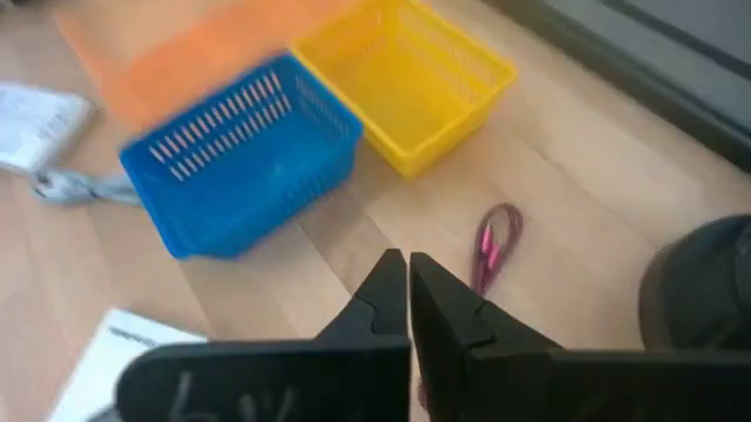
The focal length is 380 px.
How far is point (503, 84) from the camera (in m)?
0.275
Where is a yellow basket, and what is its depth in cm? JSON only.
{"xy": [418, 80], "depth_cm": 35.2}
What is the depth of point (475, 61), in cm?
30.1
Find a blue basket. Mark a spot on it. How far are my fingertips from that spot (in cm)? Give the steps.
Where the fingertips would meet: at (412, 276), depth ≈ 10.9 cm
Blue basket: at (251, 154), depth ≈ 33.4 cm
Ahead = object depth − fingertip depth = 33.4 − 10.9 = 22.5 cm
Right of the fingertips ≈ -11.9 cm
Down from the fingertips ≈ -6.9 cm
Total distance = √(ahead² + right² + down²) = √(22.5² + (-11.9)² + (-6.9)²) = 26.4 cm
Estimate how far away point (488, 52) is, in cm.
28.9
